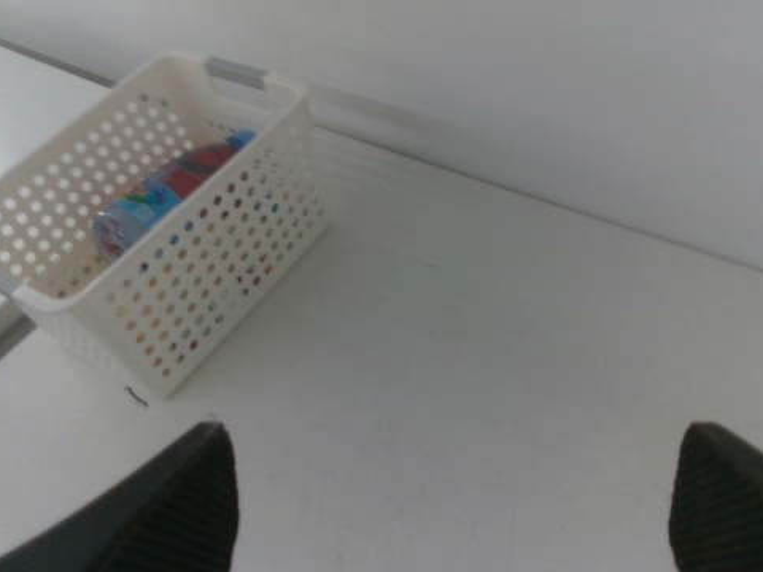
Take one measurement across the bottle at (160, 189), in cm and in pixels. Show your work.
Physical span ≈ 13.6 cm
Endpoints: (97, 246), (211, 144)
Span in pixels = √((211 - 97)² + (246 - 144)²) = 153 px
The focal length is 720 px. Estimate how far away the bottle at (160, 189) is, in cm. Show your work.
Depth = focal length · physical span / span in pixels = 720 · 13.6 / 153 = 64.0 cm
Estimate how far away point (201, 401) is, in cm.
58.3
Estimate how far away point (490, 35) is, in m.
0.570
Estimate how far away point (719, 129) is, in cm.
50.8
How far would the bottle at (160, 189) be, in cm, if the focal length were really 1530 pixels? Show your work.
Depth = focal length · physical span / span in pixels = 1530 · 13.6 / 153 = 136.0 cm
